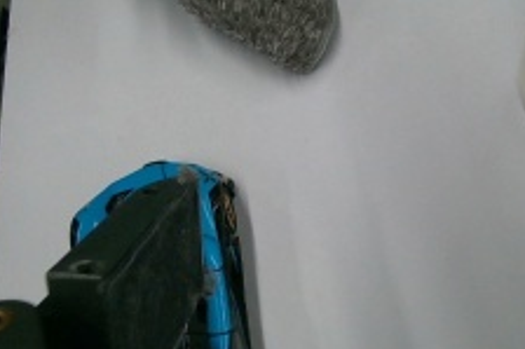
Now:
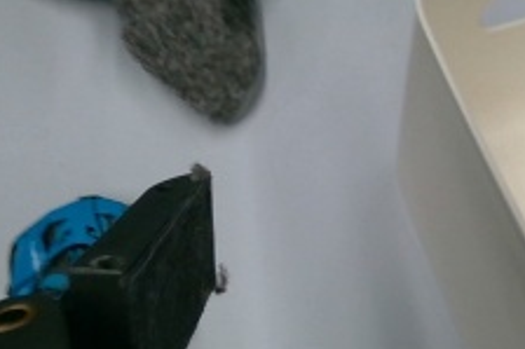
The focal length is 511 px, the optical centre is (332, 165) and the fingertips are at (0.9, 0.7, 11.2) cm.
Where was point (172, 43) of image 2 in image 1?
out of view
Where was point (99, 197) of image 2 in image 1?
[166, 162]
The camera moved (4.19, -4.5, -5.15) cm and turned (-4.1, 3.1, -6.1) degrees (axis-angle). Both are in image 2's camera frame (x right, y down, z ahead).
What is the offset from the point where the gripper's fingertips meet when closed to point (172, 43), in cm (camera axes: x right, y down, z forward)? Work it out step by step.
Same point in image 1: out of view, so can't triangulate
Depth by eye: about 29.7 cm
Right of the camera = (x - centre x) * depth / focal length = (172 - 332) * 29.7 / 511 = -9.3 cm
Down from the camera = (y - centre y) * depth / focal length = (43 - 165) * 29.7 / 511 = -7.1 cm
From the fingertips = (right, down, depth) - fingertips = (-9.3, -7.1, 29.7) - (0.9, 0.7, 11.2) = (-10.2, -7.8, 18.5) cm
If I closed now, would that point be between the fingertips? no
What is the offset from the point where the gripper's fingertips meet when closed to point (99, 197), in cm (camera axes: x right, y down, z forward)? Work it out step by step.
Same point in image 1: (166, 162)
Lens distortion: small
Without the rotation = (166, 162) rotated by (4.1, -3.1, 6.1) degrees = (137, 105)
Shift in y = 105 - 197 = -92 px
Pixels from centre = 105 - 165 = -60 px
Depth = (focal length * move down - pixels from centre * move ahead) / shift = (511 * (-4.5) - (-60) * (-5.15)) / (-92) = (-2299.5 - 309) / (-92) = -2608.5 / (-92) = 28.4 cm
Right of the camera = (x - centre x) * depth / focal length = (99 - 332) * 28.4 / 511 = -12.9 cm
Down from the camera = (y - centre y) * depth / focal length = (197 - 165) * 28.4 / 511 = 1.8 cm
From the fingertips = (right, down, depth) - fingertips = (-12.9, 1.8, 28.4) - (0.9, 0.7, 11.2) = (-13.8, 1.1, 17.2) cm
If I closed now, would that point be between the fingertips? no
